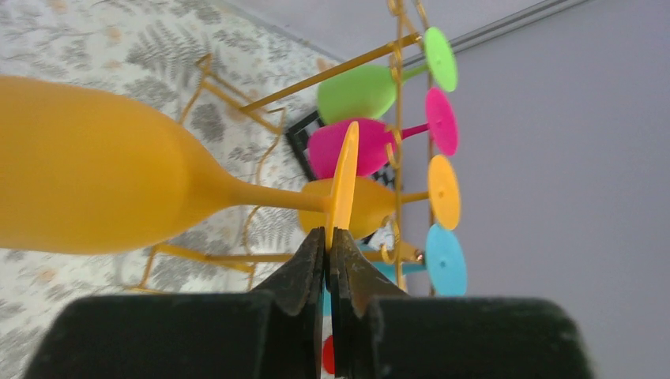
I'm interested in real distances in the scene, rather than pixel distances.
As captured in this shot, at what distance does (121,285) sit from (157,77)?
0.28 m

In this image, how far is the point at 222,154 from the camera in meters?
0.54

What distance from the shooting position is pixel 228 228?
0.53 metres

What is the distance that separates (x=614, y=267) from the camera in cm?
67.6

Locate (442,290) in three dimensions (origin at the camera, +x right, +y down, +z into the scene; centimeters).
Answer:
(9.2, 8.5, 29.6)

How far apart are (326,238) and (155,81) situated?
0.46m

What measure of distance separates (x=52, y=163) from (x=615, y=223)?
34.03 inches

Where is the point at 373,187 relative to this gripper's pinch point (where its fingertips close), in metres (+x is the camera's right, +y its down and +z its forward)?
(0.043, -0.025, 0.229)

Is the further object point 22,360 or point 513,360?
point 22,360

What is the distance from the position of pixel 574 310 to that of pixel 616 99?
443mm

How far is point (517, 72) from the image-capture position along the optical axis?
0.78 metres

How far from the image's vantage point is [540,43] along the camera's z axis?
74.6 cm

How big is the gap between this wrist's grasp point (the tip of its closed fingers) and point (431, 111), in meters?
0.25

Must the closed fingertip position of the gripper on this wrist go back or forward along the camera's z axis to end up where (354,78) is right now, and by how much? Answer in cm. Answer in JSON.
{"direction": "forward", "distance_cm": 28.6}

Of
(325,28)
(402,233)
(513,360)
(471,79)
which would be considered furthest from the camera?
(402,233)

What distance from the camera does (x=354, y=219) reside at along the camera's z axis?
0.37m

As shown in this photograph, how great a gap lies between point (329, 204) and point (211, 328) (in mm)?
105

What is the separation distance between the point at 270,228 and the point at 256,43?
344mm

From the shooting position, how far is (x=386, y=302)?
0.109 ft

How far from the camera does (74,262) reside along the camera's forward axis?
0.37 meters

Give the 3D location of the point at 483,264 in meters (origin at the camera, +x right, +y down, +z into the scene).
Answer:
(0.359, 0.176, 0.830)

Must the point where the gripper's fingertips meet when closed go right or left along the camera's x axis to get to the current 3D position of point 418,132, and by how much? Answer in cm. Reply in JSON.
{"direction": "right", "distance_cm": 9.0}

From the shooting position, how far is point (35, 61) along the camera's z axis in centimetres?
36.7

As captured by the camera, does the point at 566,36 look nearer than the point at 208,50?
No

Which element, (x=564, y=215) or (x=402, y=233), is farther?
(x=402, y=233)

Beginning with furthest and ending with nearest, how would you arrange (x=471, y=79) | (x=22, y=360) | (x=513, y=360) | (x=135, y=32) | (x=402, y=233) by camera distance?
(x=402, y=233) > (x=471, y=79) > (x=135, y=32) > (x=22, y=360) > (x=513, y=360)

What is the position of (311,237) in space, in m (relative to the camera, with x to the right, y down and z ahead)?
(-0.009, 0.016, 0.127)
